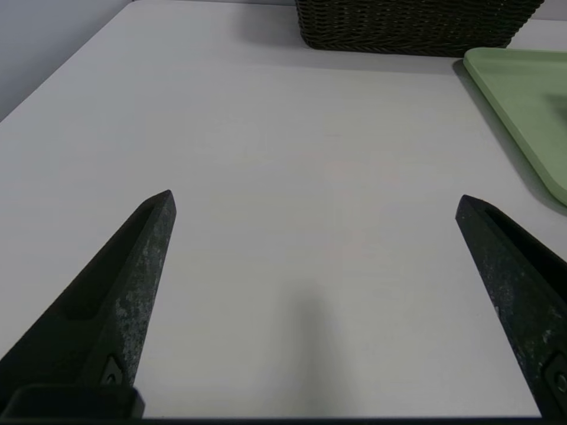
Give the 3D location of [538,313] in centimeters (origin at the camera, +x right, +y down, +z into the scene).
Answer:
(5.6, 2.2, 8.2)

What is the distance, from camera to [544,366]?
8.1 cm

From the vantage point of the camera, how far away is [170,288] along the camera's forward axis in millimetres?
203

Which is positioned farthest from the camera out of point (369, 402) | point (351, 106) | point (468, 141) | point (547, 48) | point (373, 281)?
point (547, 48)

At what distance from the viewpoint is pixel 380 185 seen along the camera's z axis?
26.9 centimetres

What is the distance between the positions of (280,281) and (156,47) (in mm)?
347

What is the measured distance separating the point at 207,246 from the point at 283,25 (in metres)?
0.384

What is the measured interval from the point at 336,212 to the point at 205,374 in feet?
0.418

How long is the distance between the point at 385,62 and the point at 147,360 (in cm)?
38.4

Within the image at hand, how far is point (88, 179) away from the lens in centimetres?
26.4

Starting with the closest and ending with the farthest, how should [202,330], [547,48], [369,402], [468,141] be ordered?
[369,402] < [202,330] < [468,141] < [547,48]

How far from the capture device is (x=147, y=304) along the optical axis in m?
0.097

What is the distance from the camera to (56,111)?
12.85 inches

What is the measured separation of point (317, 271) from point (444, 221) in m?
0.094

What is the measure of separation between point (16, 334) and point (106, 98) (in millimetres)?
234

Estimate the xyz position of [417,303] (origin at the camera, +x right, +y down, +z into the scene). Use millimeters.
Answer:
(71, 48, 200)

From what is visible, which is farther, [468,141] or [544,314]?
[468,141]

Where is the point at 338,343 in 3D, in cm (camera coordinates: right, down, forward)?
(2.6, 6.3, 18.3)

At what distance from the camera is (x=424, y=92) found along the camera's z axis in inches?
14.70

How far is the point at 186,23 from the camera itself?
48.9 centimetres

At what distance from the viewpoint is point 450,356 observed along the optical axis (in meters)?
0.179

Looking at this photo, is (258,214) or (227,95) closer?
(258,214)

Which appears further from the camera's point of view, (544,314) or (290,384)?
(290,384)
